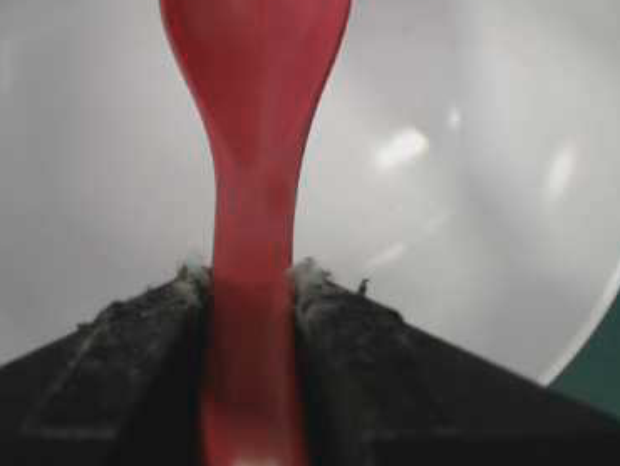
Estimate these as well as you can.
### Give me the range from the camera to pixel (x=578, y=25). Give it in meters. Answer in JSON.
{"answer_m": 0.220}

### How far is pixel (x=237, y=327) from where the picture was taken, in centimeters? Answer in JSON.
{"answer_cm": 15.5}

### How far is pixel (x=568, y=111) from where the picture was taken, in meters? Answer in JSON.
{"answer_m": 0.227}

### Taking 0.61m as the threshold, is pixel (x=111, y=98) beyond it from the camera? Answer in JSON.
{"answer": false}

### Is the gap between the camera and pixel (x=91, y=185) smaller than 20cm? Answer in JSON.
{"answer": false}

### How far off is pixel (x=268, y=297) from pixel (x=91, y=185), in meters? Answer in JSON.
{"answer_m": 0.112}

